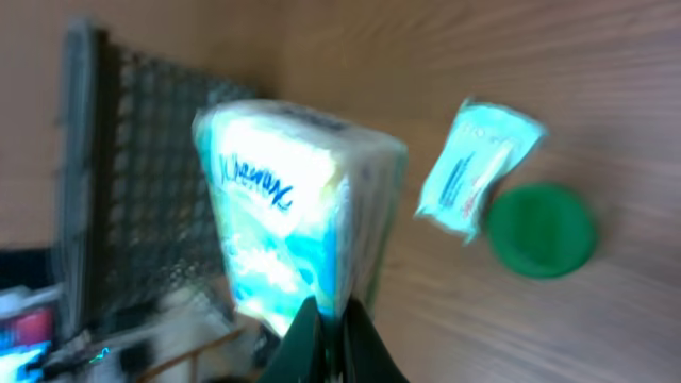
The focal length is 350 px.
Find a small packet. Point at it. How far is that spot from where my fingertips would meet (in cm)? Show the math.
Where the fingertips would meet: pixel (336, 317), depth ~ 9.5 cm
Small packet: pixel (495, 134), depth ~ 31.1 cm
Ahead = object depth - fingertip depth = 31.1 - 9.5 = 21.6 cm
Right of the fingertips ~ 14.3 cm
Down from the fingertips ~ -8.5 cm
Straight-line distance = sqrt(ahead**2 + right**2 + down**2) = sqrt(21.6**2 + 14.3**2 + (-8.5)**2) = 27.3 cm
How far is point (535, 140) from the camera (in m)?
0.30
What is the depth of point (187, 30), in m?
0.80
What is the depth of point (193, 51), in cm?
81.3
